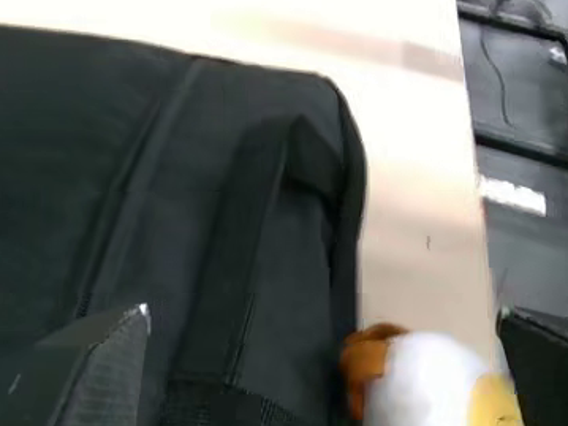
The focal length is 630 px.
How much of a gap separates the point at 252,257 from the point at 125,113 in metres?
0.107

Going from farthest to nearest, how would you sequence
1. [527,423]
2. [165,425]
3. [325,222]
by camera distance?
[325,222]
[165,425]
[527,423]

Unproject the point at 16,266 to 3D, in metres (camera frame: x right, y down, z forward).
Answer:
(-0.089, 0.018, 0.205)

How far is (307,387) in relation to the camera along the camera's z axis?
196 millimetres

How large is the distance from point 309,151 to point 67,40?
6.31 inches

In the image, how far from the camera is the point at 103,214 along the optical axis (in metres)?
0.227

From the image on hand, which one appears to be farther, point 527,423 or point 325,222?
point 325,222

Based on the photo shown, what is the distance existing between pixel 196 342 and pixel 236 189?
0.072 meters

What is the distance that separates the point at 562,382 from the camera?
80 millimetres

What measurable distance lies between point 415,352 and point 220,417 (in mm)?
61

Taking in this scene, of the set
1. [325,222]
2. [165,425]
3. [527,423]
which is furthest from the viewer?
[325,222]

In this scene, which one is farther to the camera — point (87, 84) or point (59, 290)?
point (87, 84)

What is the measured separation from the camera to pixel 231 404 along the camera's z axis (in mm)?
179

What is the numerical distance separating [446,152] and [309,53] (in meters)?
0.134

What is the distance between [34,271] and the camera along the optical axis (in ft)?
0.668

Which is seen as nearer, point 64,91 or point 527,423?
point 527,423

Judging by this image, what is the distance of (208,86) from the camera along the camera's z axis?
31.8 centimetres

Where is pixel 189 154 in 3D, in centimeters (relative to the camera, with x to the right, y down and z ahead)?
(-4.0, -2.5, 26.9)

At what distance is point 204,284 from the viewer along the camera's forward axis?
21.1 cm

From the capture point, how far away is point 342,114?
1.065 feet

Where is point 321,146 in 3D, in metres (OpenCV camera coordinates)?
(0.016, -0.028, 0.274)

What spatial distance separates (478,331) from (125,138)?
16.5cm

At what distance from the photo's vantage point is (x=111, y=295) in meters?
0.200
